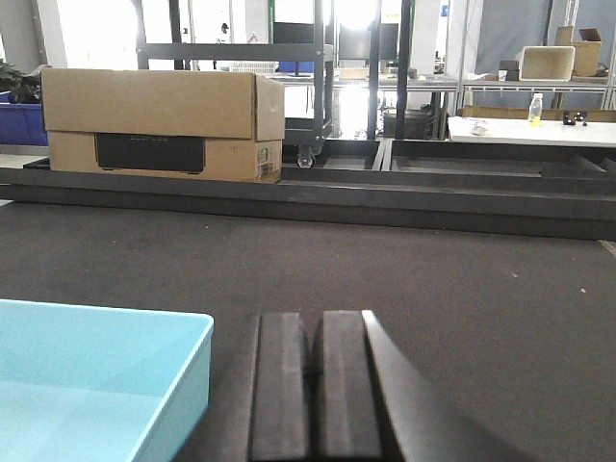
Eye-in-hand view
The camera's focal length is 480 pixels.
breadth of the cardboard box ... 237 mm
the cardboard box max extent ... 542 mm
the bin depth from viewpoint ... 502 mm
